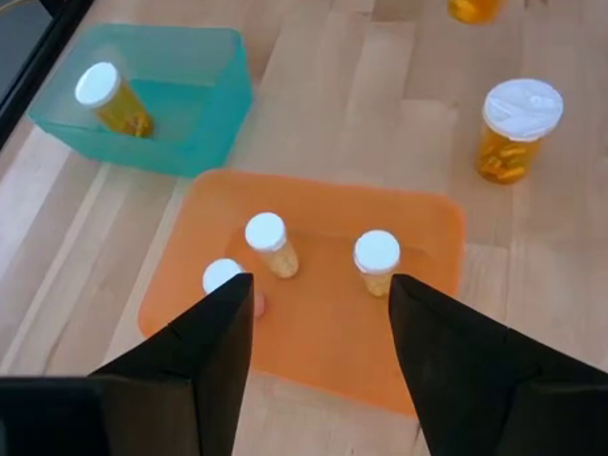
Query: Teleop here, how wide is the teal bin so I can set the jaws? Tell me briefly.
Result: roughly 13.9 centimetres
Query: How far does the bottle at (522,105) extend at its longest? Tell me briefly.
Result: That's around 7.3 centimetres.
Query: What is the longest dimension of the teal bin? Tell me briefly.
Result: Maybe 19.9 centimetres.
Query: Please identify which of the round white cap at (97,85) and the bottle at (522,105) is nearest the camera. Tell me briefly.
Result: The bottle is in front.
